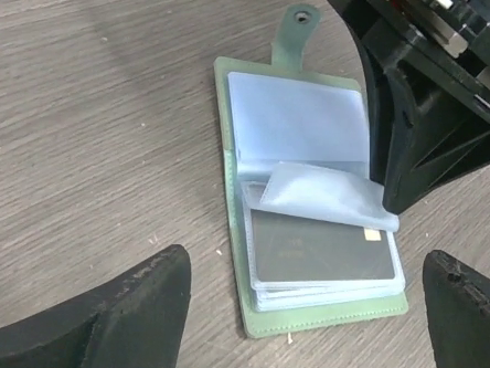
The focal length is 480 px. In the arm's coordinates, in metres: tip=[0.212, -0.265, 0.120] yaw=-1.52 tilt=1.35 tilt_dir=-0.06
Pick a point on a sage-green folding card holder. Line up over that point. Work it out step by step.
Sage-green folding card holder: at (266, 323)
Spot straight below the gripper: (208, 320)
Offset right in the image ≈ 0.029 m
Offset up in the image ≈ 0.001 m
Image right, in the arm's axes = (cos(yaw), sin(yaw)) = (cos(-1.52), sin(-1.52)) = (0.051, -0.999)
Image up, in the arm's axes = (-sin(yaw), cos(yaw)) = (0.999, 0.051)
Move = offset right * image right + offset up * image up = 0.029 * (0.051, -0.999) + 0.001 * (0.999, 0.051) = (0.002, -0.029) m
Goal = tip + move = (0.212, -0.265) + (0.002, -0.029) = (0.214, -0.294) m
Length of the move = sqrt(0.002^2 + (-0.029)^2) = 0.029 m
Lined up before moving (within 0.02 m)? 0.029 >= 0.02, so no
